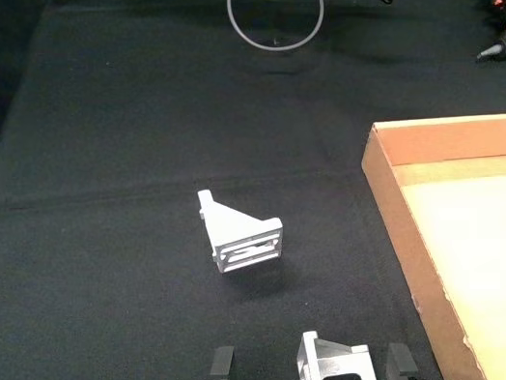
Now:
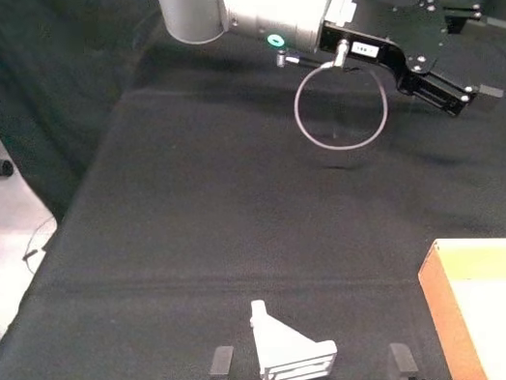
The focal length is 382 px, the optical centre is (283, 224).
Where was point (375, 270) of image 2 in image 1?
[320, 163]
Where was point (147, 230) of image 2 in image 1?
[88, 146]
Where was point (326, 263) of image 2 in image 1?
[273, 161]
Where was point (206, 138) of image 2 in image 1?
[141, 53]
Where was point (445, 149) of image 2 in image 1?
[386, 49]
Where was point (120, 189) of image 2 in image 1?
[54, 108]
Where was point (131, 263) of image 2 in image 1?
[75, 177]
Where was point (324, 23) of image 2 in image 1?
out of view
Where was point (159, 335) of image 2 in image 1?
[112, 238]
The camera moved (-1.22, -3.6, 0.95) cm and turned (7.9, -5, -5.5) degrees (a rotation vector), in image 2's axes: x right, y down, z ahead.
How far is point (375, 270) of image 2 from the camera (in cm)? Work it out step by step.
Same point in image 1: (320, 163)
Lens distortion: small
With the camera's turn undone = (320, 163) rotated by (-7.9, 5, 5.5) degrees = (357, 221)
Parallax in y = 221 - 270 = -49 px
Pixels from centre = 221 - 224 = -3 px
Depth = (focal length * move down - pixels from centre * move ahead) / parallax = (382 * (-3.6) - (-3) * 0.95) / (-49) = (-1375.2 - (-2.85)) / (-49) = -1372.35 / (-49) = 28.0 cm
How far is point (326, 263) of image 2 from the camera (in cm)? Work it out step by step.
Same point in image 1: (273, 161)
Lens distortion: small
With the camera's turn undone = (273, 161) rotated by (-7.9, 5, 5.5) degrees = (310, 215)
Parallax in y = 215 - 263 = -48 px
Pixels from centre = 215 - 224 = -9 px
Depth = (focal length * move down - pixels from centre * move ahead) / parallax = (382 * (-3.6) - (-9) * 0.95) / (-48) = (-1375.2 - (-8.55)) / (-48) = -1366.65 / (-48) = 28.5 cm
